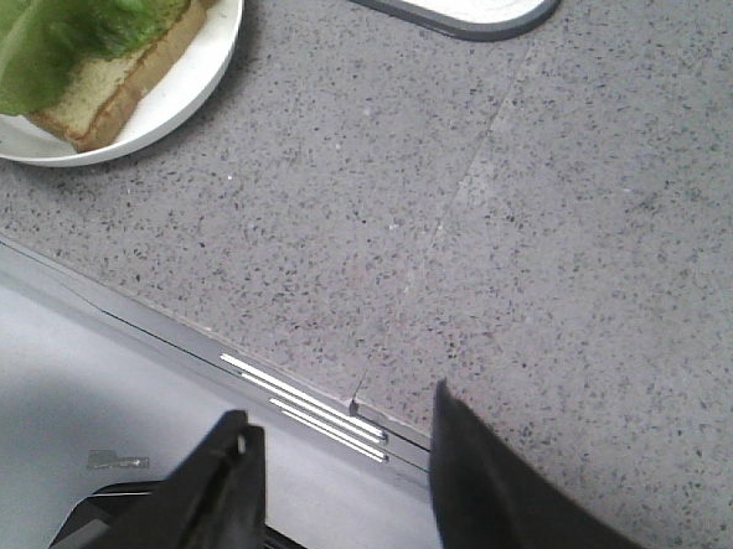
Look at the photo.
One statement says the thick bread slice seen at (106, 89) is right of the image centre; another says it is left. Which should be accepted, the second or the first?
the second
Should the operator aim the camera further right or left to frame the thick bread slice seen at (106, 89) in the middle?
left
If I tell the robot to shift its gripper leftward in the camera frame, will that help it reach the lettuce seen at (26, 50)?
yes
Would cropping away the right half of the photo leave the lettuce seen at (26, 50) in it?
yes
